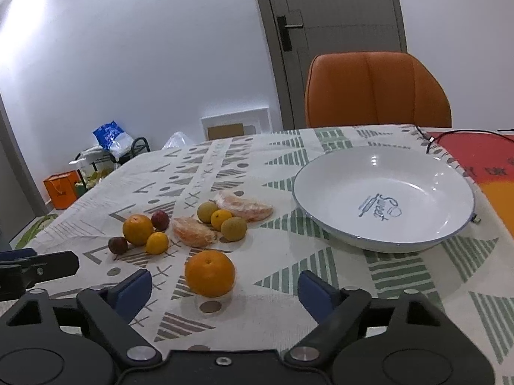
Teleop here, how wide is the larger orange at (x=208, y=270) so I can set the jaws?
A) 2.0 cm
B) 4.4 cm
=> B) 4.4 cm
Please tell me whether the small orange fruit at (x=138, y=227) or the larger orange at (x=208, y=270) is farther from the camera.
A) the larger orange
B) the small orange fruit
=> B) the small orange fruit
